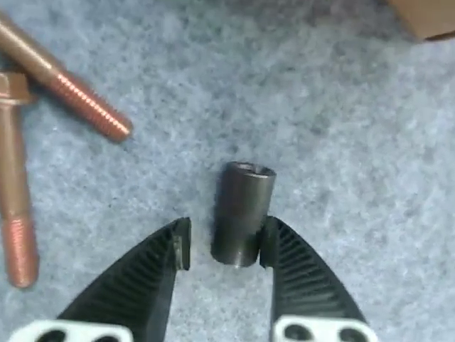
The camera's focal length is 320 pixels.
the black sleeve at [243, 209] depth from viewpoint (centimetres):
10.6
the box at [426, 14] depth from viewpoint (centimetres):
9.9
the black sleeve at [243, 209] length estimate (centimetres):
3.6
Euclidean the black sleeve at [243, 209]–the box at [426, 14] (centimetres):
8.3
